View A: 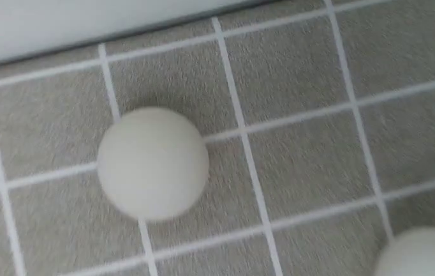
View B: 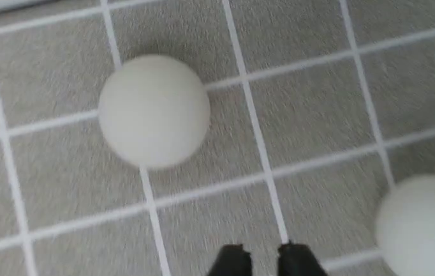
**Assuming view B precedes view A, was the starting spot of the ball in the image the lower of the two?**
No.

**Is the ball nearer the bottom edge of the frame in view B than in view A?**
No.

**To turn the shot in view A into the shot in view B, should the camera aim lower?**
Yes.

